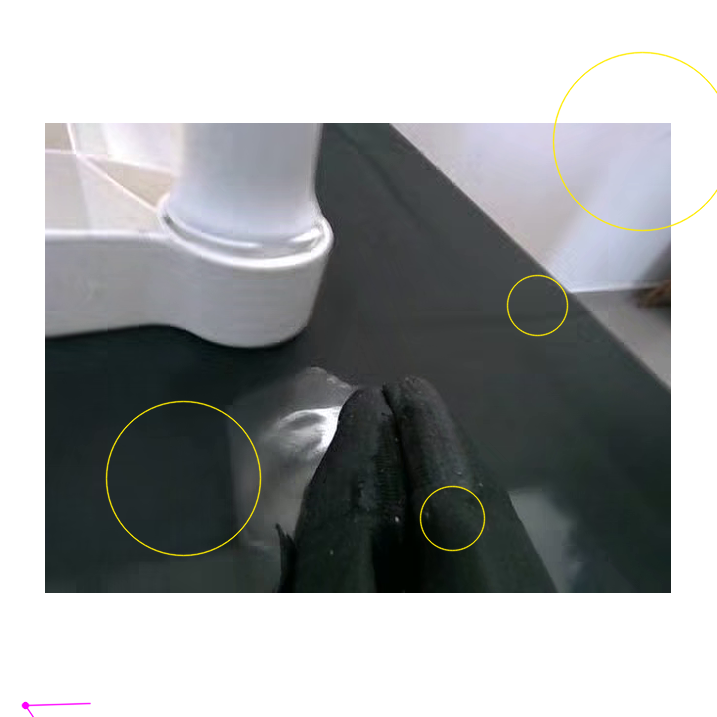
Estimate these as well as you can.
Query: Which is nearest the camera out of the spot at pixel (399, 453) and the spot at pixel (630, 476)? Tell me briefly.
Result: Going with the spot at pixel (399, 453).
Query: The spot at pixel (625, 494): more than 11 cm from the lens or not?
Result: yes
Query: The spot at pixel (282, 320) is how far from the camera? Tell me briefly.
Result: About 22.0 cm.
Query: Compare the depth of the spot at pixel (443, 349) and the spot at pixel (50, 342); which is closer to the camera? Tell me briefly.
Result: The spot at pixel (50, 342) is nearer.
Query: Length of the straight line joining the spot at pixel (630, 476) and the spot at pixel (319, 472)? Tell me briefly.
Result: About 22.8 cm apart.
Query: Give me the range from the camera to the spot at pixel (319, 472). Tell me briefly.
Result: 7.0 cm, roughly.
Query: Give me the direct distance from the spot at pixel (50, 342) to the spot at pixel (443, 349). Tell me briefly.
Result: 21.8 cm
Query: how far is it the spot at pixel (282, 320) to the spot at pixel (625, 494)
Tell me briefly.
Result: approx 21.0 cm
